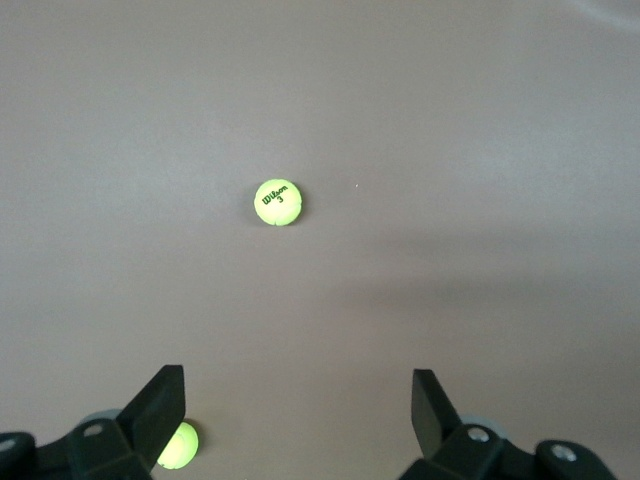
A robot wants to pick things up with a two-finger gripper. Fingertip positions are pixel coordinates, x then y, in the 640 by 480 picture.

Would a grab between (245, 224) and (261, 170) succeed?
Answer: No

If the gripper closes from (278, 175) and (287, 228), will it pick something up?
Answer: Yes

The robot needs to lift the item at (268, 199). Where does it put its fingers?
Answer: [[278, 173], [280, 231]]

